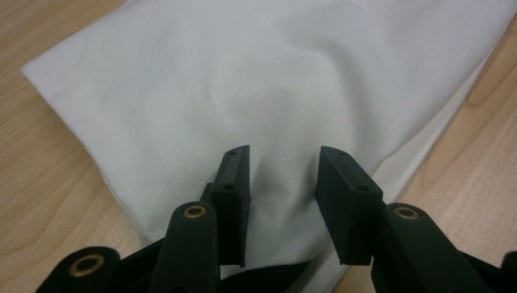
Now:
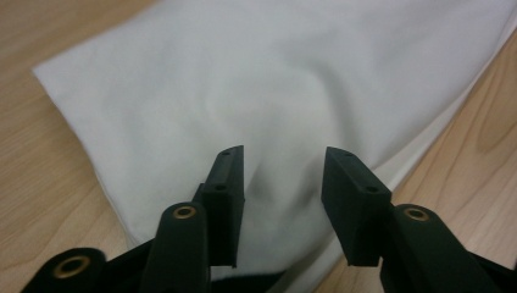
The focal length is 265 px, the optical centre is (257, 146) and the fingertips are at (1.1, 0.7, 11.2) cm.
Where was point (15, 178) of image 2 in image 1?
[7, 168]
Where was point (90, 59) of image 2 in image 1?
[81, 53]
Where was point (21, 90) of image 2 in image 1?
[3, 80]
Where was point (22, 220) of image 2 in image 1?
[19, 207]
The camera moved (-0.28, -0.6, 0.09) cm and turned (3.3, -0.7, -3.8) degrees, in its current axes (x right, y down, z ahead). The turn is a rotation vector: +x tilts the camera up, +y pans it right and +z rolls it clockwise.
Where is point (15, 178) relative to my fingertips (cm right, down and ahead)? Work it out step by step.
In image 1: (7, 168)
Lens distortion: small, but the shift is too small to rely on once the turn is undone
Depth ≈ 13.4 cm
Right of the camera ≈ -12.4 cm
Down from the camera ≈ 1.7 cm
From the fingertips = (right, down, depth) − fingertips = (-12.4, 1.7, 13.4) − (1.1, 0.7, 11.2) = (-13.5, 1.0, 2.2) cm
Between the fingers? no
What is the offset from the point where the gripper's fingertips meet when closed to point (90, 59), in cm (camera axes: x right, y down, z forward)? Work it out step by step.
In image 1: (81, 53)
Lens distortion: small
Without the rotation = (81, 53) rotated by (-3.3, 0.7, 3.8) degrees = (95, 60)
Disparity in x = 95 − 90 = 5 px, too small to triangulate
Depth ≈ 15.8 cm
Right of the camera ≈ -10.1 cm
Down from the camera ≈ -5.3 cm
From the fingertips = (right, down, depth) − fingertips = (-10.1, -5.3, 15.8) − (1.1, 0.7, 11.2) = (-11.2, -6.0, 4.6) cm
Between the fingers? no
